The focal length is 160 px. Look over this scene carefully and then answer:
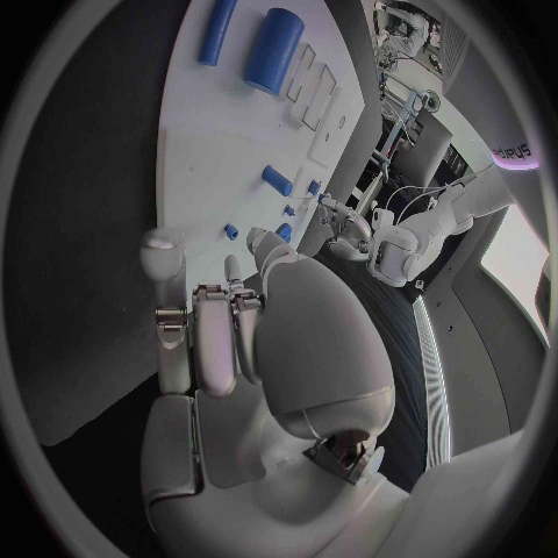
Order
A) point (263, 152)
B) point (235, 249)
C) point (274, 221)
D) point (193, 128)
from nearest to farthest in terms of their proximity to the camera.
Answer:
point (193, 128) → point (263, 152) → point (235, 249) → point (274, 221)

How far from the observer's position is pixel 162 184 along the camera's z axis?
0.094m

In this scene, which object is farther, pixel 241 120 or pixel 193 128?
pixel 241 120

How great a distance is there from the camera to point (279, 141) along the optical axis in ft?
0.550

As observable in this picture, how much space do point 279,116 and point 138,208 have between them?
0.165 m

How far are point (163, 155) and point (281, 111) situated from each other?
13.5 cm

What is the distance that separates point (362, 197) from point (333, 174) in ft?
4.791

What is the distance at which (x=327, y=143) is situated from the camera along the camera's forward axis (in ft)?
0.775

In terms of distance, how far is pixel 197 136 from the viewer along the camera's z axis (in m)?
0.092

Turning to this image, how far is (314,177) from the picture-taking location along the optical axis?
286 millimetres

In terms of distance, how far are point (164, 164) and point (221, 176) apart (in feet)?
0.182

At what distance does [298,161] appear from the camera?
22.1 centimetres

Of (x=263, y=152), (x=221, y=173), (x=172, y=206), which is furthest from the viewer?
(x=263, y=152)

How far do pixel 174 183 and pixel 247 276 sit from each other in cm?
23.4

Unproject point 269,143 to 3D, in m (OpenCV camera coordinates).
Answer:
(-0.006, -0.126, 0.157)

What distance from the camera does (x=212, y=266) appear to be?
8.56 inches

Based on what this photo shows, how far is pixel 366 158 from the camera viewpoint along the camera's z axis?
1.721 feet

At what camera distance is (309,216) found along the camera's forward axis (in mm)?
415

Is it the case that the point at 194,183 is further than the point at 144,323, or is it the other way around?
the point at 144,323

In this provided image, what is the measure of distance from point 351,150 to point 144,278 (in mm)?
528

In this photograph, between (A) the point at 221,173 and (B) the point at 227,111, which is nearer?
(B) the point at 227,111

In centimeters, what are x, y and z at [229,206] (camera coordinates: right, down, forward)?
(-5.0, -6.4, 16.2)

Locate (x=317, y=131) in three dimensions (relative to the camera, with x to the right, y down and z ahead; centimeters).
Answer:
(7.0, -19.0, 20.6)
